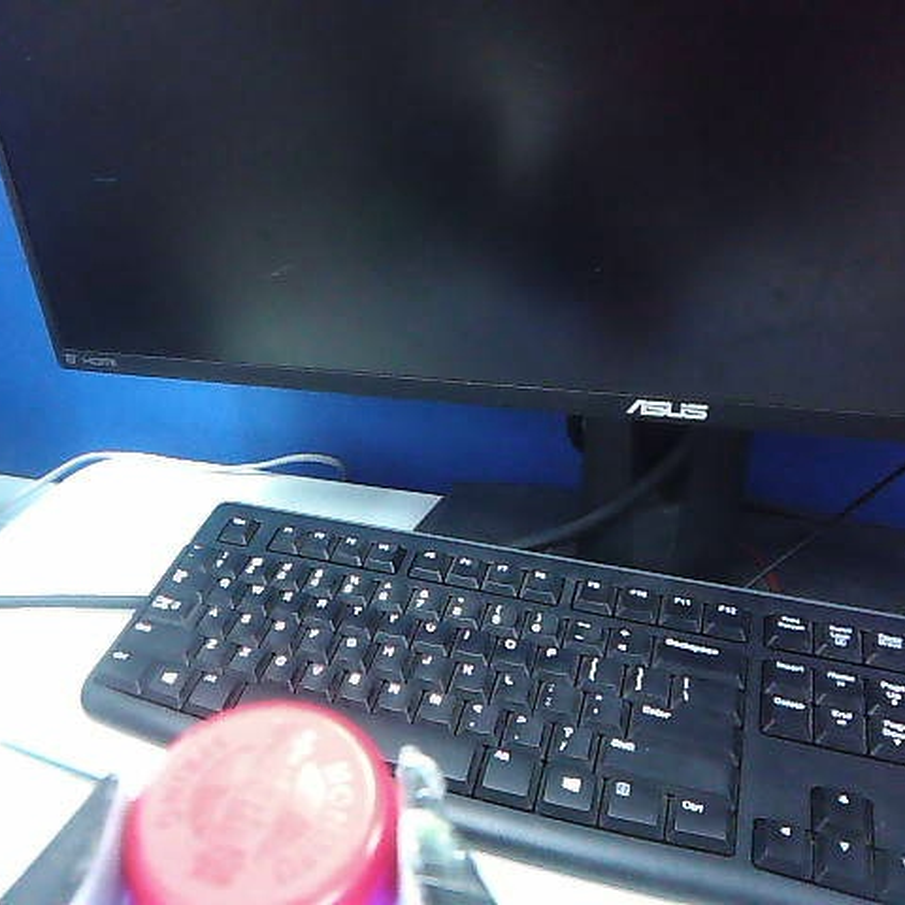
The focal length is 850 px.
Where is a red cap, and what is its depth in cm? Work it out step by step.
Pixel: (270, 809)
Opposite edges: (134, 804), (396, 804)
Apparent span = 396 - 134 = 262 px
Actual span ~ 2.8 cm
Depth = focal length * actual span / apparent span = 850 * 2.8 / 262 = 9.1 cm
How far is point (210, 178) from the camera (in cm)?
37.2
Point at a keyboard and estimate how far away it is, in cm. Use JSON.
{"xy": [657, 734], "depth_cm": 34.8}
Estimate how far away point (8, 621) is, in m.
0.486
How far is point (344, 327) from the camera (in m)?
0.388
